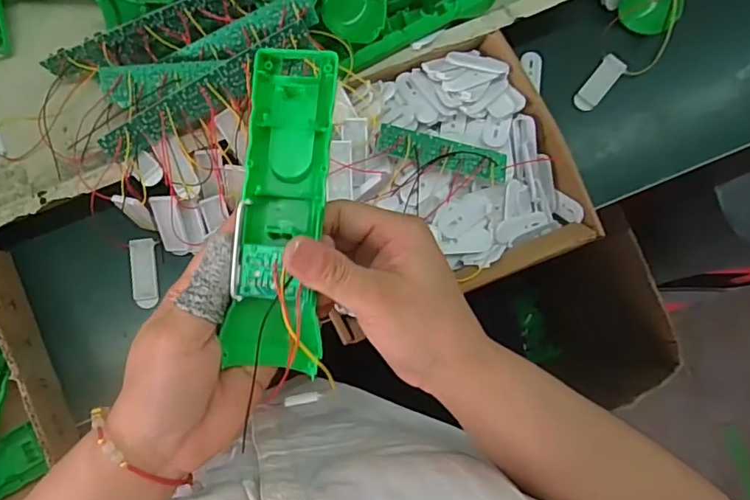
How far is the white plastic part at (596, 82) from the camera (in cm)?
49.4
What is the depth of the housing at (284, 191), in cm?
27.3
